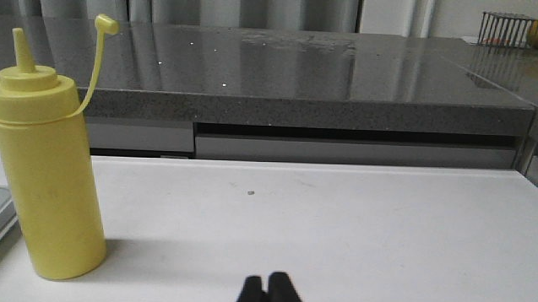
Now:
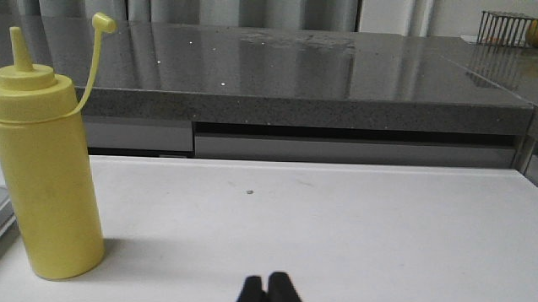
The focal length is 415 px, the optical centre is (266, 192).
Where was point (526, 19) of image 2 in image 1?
[527, 20]
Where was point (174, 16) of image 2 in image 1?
[175, 17]
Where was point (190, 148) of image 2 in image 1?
[191, 149]
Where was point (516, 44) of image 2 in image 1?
[517, 45]
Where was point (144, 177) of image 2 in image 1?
[146, 178]
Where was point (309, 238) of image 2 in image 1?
[310, 238]
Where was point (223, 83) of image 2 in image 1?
[224, 84]
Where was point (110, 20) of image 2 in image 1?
[113, 22]
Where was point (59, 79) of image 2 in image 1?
[62, 80]
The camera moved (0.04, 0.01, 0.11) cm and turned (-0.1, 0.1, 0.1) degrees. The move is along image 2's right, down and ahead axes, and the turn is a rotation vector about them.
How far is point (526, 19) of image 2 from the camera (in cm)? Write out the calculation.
In image 1: (527, 20)
Lens distortion: small
With the camera's turn undone = (527, 20) rotated by (0.1, -0.1, -0.1) degrees = (526, 19)
Disparity in x = 526 − 526 = 0 px, too small to triangulate
Depth ≈ 93.0 cm
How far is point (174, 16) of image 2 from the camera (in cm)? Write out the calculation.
In image 1: (175, 17)
Lens distortion: small
With the camera's turn undone = (175, 17) rotated by (0.1, -0.1, -0.1) degrees = (174, 16)
Disparity in x = 174 − 174 = 0 px, too small to triangulate
Depth ≈ 108.3 cm
